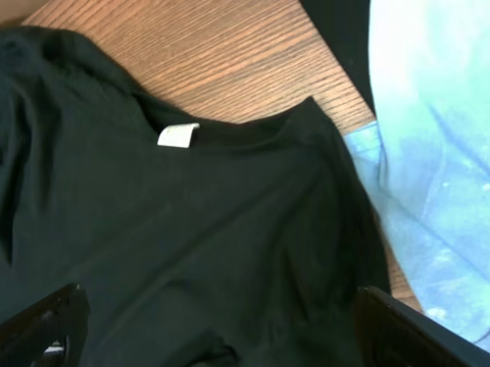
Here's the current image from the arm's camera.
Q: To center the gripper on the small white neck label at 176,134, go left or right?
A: left
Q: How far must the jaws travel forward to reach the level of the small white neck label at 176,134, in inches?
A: approx. 8.5 inches
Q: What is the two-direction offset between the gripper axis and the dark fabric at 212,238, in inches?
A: 0.3 inches to the left / 3.6 inches down
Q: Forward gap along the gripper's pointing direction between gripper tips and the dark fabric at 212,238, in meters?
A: approx. 0.168 meters
